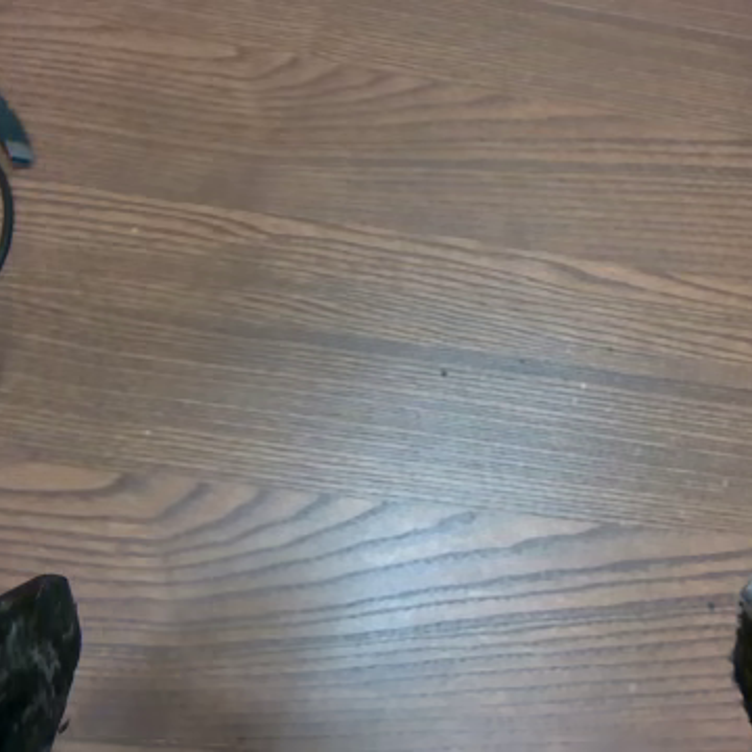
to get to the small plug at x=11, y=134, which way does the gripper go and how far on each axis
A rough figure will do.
23 centimeters left, 3 centimeters up, 34 centimeters forward
